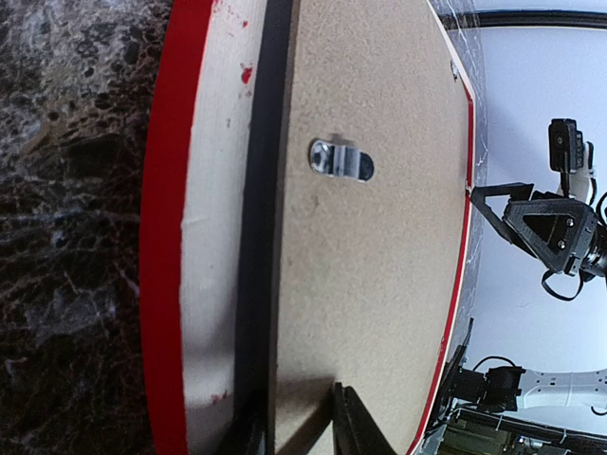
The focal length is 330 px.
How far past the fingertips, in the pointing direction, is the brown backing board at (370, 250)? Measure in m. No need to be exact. 0.05 m
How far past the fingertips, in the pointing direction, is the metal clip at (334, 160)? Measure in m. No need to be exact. 0.03 m
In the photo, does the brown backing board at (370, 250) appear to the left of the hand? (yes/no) no
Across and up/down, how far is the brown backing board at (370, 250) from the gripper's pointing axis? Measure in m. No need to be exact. 0.03 m right, 0.03 m up
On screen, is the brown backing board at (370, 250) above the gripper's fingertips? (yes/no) yes
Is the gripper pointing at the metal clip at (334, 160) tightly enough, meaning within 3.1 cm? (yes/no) no
